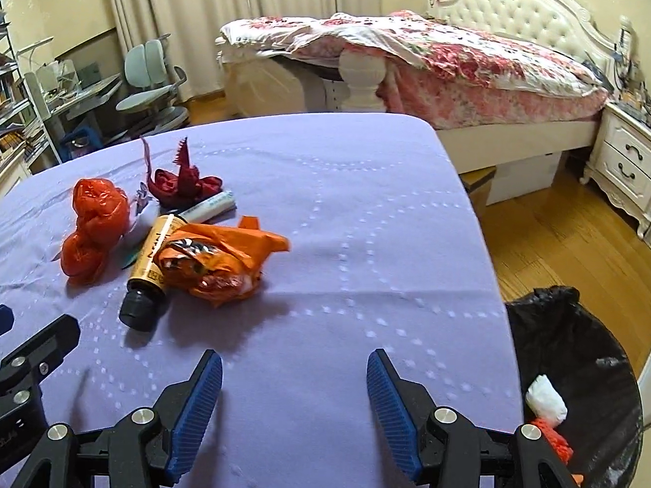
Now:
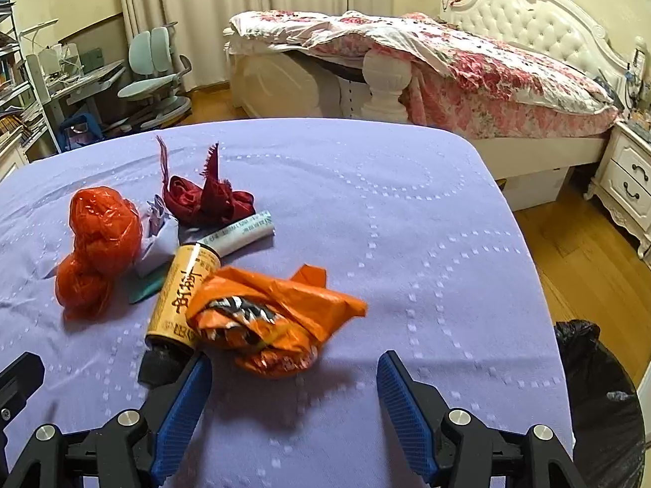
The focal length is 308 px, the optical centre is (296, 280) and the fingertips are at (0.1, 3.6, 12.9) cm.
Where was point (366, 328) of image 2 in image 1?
[301, 269]
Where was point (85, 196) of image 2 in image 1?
[84, 183]
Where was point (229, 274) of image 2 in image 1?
[187, 228]
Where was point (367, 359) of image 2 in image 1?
[300, 293]
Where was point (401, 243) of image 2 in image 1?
[342, 205]
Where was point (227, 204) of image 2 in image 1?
[197, 186]
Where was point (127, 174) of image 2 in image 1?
[123, 174]
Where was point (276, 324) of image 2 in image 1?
[214, 254]
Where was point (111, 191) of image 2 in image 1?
[106, 180]
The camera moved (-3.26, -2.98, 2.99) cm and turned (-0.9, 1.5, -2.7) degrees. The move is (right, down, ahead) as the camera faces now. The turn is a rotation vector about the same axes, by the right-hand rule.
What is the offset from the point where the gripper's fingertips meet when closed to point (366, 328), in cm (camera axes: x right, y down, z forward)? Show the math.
In image 1: (301, 269)
Lens distortion: small
With the camera's turn undone = (301, 269) rotated by (0.9, -1.5, 2.7) degrees = (294, 264)
Shift in x = 294 - 366 = -72 px
Pixels from centre = 294 - 296 = -2 px
Depth = (focal length * move right - pixels from centre * move ahead) / shift = (308 * (-3.26) - (-2) * 2.99) / (-72) = (-1004.08 - (-5.98)) / (-72) = -998.1 / (-72) = 13.9 cm
Right of the camera = (x - centre x) * depth / focal length = (366 - 296) * 13.9 / 308 = 3.2 cm
Down from the camera = (y - centre y) * depth / focal length = (328 - 280) * 13.9 / 308 = 2.2 cm
Offset = (right, down, depth) - fingertips = (3.2, 2.2, 13.9) - (0.1, 3.6, 12.9) = (3.1, -1.4, 1.0) cm
Would the fingertips close on that exact spot? maybe
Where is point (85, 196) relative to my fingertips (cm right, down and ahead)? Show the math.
In image 1: (84, 183)
Lens distortion: too large to triangulate
Depth by eye ≈ 12.8 cm
Right of the camera ≈ -10.9 cm
Down from the camera ≈ -4.3 cm
Offset = (right, down, depth) - fingertips = (-10.9, -4.3, 12.8) - (0.1, 3.6, 12.9) = (-11.0, -7.9, -0.1) cm
Would the fingertips close on that exact spot? no
